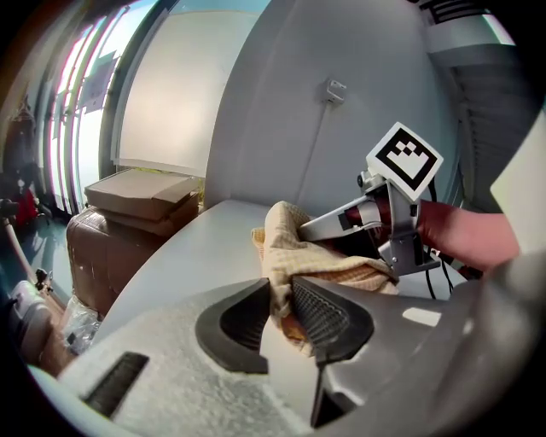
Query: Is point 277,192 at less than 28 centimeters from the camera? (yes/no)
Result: No
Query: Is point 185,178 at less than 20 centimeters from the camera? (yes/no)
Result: No
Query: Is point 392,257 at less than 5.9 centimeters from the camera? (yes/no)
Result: No
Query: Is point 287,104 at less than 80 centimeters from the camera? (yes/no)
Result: Yes
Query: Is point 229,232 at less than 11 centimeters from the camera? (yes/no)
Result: No
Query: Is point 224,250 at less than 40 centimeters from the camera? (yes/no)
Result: Yes
